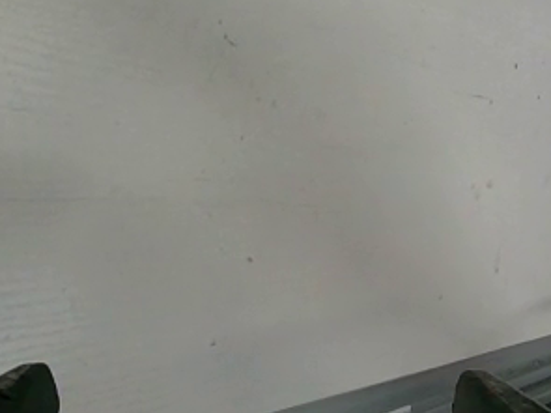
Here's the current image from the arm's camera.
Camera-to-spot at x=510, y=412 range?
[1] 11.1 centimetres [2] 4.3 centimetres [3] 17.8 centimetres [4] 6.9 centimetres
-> [1] 11.1 centimetres
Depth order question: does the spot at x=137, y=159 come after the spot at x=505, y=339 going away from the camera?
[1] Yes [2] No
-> [2] No
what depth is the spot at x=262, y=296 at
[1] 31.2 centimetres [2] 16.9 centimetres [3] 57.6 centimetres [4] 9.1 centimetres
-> [1] 31.2 centimetres
